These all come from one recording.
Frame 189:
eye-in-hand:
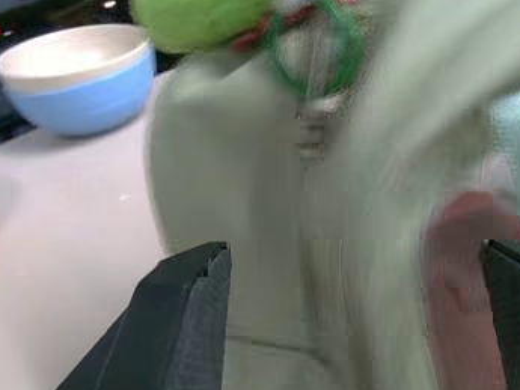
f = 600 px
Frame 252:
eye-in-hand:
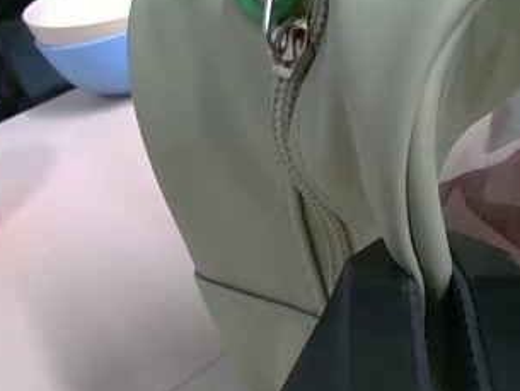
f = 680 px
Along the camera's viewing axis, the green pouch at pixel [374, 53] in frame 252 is 3.3 inches out.
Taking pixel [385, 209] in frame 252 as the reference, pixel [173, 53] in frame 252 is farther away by 2.3 inches.
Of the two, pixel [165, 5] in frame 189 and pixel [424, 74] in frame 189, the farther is pixel [165, 5] in frame 189.
